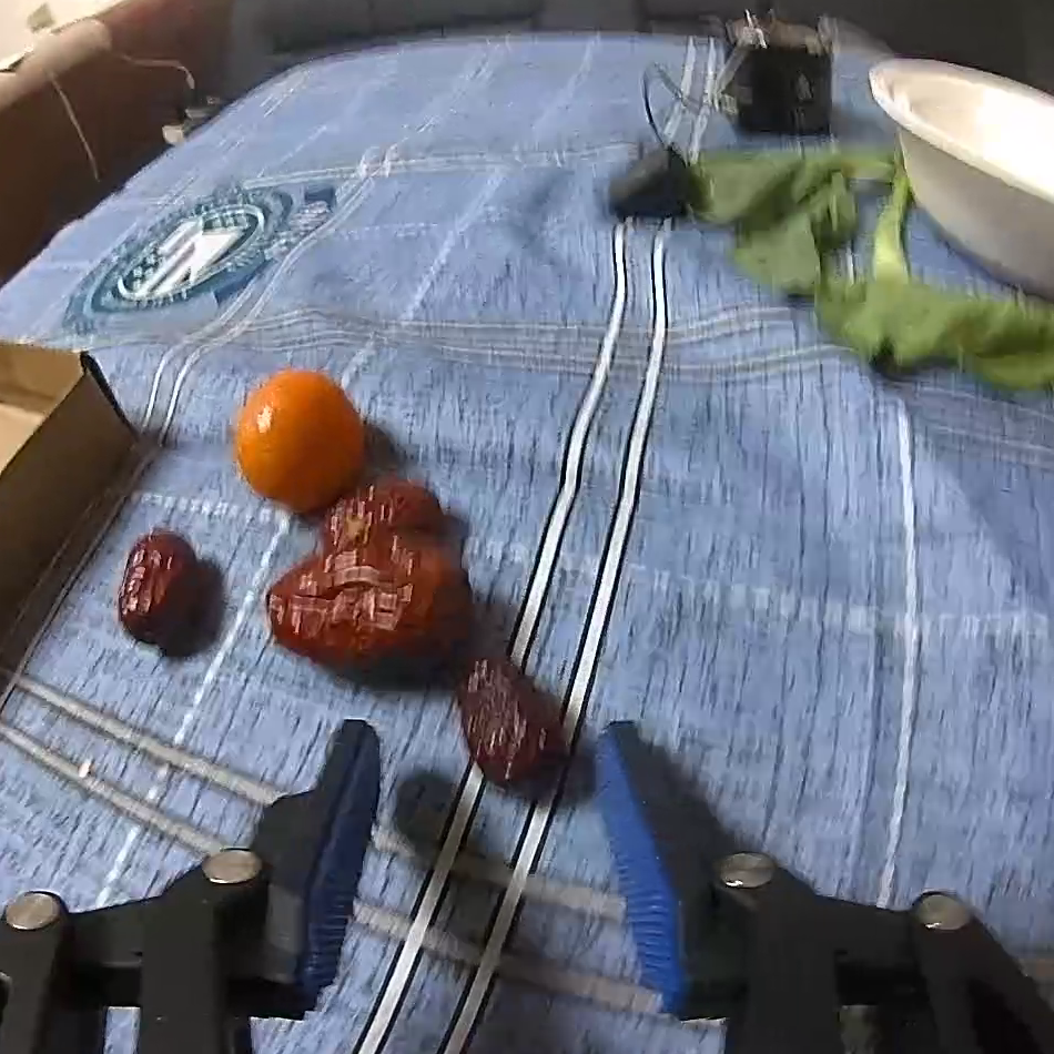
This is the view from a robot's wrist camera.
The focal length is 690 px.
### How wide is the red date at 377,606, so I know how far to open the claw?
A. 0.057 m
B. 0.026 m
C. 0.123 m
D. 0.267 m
B

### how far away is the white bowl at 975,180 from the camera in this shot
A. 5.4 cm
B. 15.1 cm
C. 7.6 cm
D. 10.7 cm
B

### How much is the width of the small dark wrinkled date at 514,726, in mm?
17 mm

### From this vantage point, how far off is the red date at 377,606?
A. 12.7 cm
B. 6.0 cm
A

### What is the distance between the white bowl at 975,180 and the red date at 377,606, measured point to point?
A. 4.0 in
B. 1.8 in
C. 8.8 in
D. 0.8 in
C

